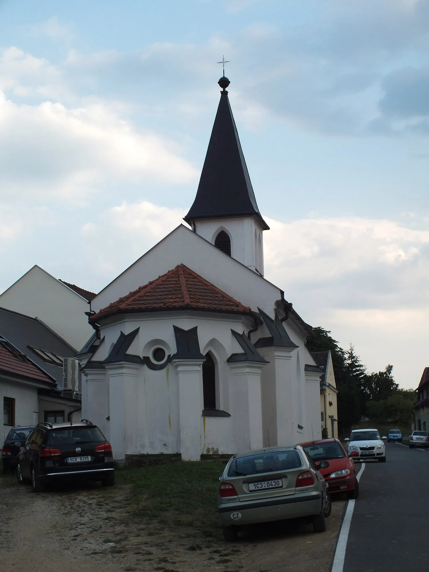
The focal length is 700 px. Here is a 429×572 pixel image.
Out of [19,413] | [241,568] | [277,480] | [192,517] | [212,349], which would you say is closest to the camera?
[241,568]

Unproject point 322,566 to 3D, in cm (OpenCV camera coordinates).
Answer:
(124, 323, 805)

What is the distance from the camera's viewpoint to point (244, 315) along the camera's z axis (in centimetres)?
2294

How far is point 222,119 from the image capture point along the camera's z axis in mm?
33938

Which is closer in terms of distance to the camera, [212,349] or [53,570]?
[53,570]

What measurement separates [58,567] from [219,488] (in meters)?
2.70

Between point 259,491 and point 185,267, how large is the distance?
15.8 m

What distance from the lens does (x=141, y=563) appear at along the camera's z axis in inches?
353

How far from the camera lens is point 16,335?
115 feet

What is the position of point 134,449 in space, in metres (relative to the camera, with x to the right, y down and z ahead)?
(-2.41, 4.90, 20.94)

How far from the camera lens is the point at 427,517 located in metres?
11.2

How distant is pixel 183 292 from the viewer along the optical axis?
22.4m

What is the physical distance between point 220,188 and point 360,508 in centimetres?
2141

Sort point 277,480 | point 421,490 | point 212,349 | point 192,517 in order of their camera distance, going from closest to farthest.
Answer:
point 277,480, point 192,517, point 421,490, point 212,349

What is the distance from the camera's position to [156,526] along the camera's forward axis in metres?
11.4

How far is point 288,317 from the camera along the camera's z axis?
2664cm

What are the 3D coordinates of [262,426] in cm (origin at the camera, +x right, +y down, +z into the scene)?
(154, 455, 2261)

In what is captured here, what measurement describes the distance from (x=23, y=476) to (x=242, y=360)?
810 centimetres

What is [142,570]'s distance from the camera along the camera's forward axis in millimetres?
8562

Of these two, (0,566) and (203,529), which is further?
(203,529)

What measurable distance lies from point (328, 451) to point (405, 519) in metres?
3.71

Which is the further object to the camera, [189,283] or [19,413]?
[19,413]

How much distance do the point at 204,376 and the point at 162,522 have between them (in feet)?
35.7
